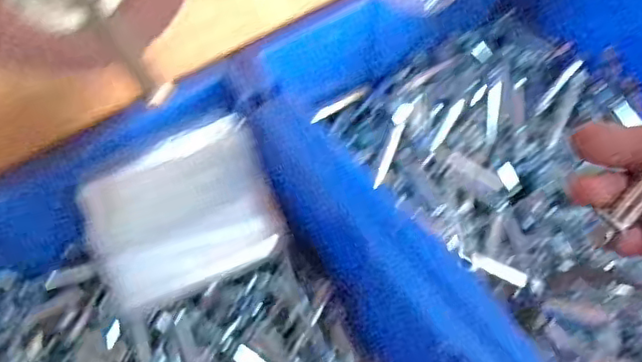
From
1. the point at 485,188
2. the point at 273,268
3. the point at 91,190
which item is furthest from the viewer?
the point at 485,188

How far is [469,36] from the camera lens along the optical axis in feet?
1.789

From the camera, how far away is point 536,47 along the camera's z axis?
54.4 centimetres

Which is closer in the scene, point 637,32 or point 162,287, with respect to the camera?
point 162,287

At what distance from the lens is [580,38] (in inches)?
20.36

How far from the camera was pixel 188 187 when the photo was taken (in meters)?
0.416

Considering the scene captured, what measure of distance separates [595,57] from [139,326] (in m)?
0.411

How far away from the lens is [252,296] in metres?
0.434

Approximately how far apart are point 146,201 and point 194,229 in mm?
37

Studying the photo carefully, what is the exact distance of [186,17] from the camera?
376mm

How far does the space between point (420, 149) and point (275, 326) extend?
172 mm

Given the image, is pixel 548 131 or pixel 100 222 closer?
pixel 100 222

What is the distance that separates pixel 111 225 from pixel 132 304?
5.4 centimetres

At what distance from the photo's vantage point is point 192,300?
42.1 centimetres

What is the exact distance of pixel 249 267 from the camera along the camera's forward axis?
1.426 ft

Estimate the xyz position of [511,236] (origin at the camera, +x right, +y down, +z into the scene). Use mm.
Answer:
(147, 43, 477)

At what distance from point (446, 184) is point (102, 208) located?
0.815 feet

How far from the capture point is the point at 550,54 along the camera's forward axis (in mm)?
539

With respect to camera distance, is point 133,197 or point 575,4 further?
point 575,4

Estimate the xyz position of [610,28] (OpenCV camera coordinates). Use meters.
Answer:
(0.232, -0.122, 0.496)

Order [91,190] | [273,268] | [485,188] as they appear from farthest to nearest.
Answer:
[485,188] > [273,268] > [91,190]

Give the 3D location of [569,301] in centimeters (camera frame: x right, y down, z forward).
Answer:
(17.9, 8.7, 44.6)

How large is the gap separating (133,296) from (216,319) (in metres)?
0.057
